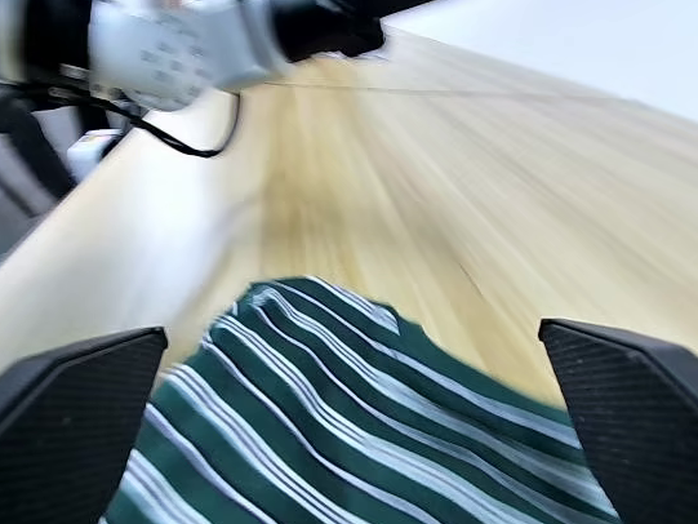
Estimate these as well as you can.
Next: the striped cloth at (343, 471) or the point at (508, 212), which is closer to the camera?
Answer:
striped cloth at (343, 471)
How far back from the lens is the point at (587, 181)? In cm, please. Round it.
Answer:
45
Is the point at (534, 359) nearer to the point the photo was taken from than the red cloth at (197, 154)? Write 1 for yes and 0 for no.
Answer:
red cloth not visible
